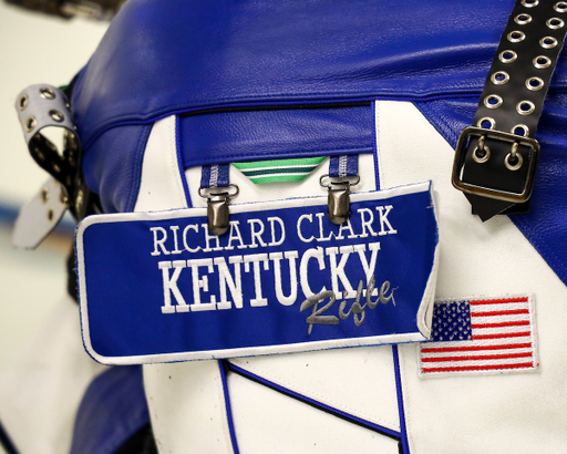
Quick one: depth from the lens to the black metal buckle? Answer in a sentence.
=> The distance from the camera to the black metal buckle is 0.615 m.
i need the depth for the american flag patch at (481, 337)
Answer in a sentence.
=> Measured from the camera, the american flag patch at (481, 337) is 0.639 m away.
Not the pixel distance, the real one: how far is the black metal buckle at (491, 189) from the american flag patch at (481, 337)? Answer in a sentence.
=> The straight-line distance between the black metal buckle at (491, 189) and the american flag patch at (481, 337) is 0.109 m.
